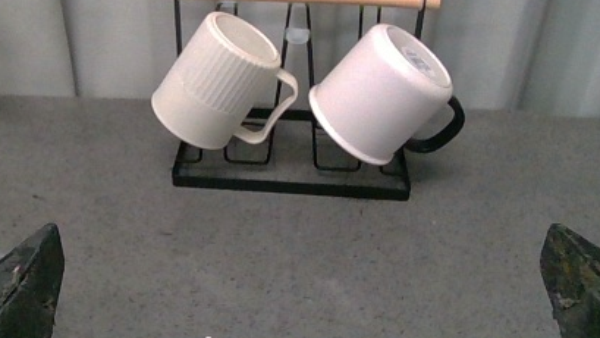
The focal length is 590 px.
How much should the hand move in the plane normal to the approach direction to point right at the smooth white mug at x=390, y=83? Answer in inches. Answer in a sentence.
The in-plane displacement from the gripper axis to the smooth white mug at x=390, y=83 amounts to 4.2 inches right and 5.5 inches down.
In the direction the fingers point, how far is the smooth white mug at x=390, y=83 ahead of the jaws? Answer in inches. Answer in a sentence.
The axial distance from the jaws to the smooth white mug at x=390, y=83 is 12.9 inches.
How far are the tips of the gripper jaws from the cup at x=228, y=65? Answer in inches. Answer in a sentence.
The Euclidean distance from the gripper fingertips to the cup at x=228, y=65 is 14.8 inches.
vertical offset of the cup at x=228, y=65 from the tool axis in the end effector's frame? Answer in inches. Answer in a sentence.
The gripper's vertical error to the cup at x=228, y=65, expressed in its own frame, is 5.4 inches down.
